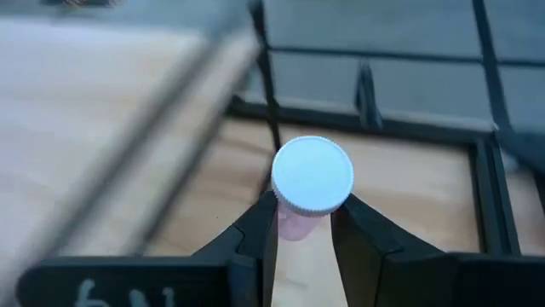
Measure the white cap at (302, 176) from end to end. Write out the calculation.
Real size: about 2.5 cm
Edge pixels: (272, 176), (353, 176)
Size in pixels = 353 - 272 = 81 px
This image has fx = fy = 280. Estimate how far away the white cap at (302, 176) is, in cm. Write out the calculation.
Depth = focal length * real size / size in pixels = 280 * 2.5 / 81 = 8.6 cm
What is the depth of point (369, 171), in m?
0.310
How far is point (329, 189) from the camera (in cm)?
8.3
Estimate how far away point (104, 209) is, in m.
0.144
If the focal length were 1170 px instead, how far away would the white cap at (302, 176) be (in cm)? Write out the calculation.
Depth = focal length * real size / size in pixels = 1170 * 2.5 / 81 = 36.1 cm
